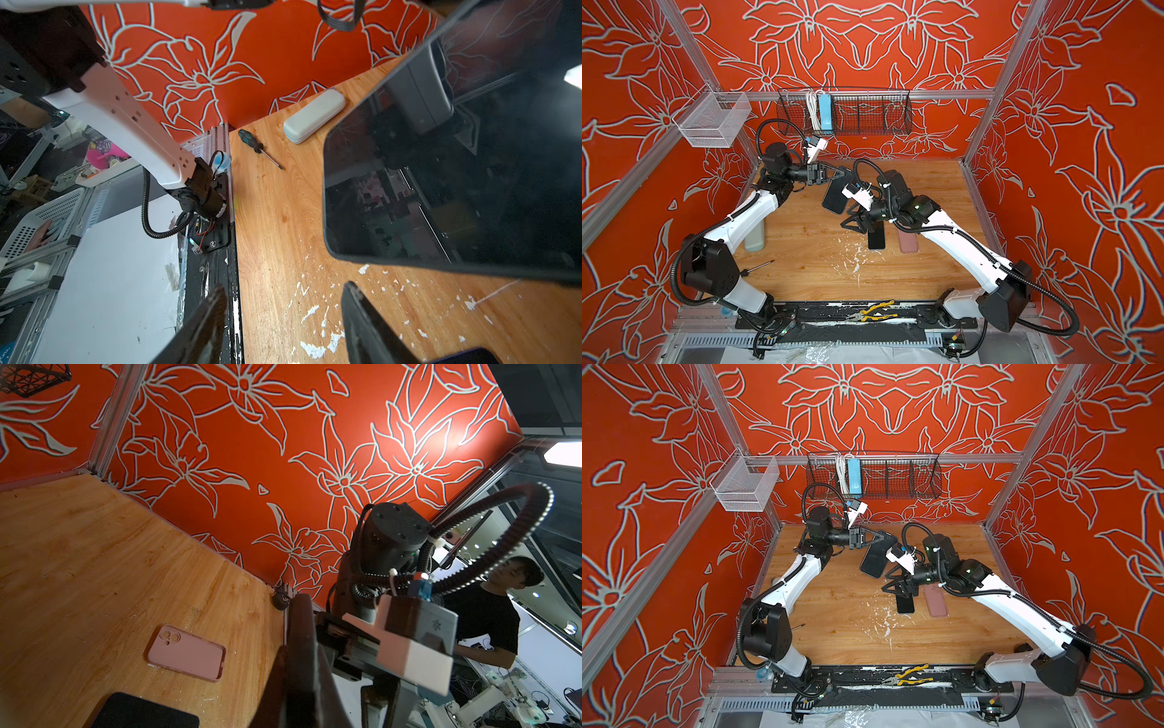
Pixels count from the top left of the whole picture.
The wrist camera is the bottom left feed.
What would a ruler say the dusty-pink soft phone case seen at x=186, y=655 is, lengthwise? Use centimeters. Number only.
15.2

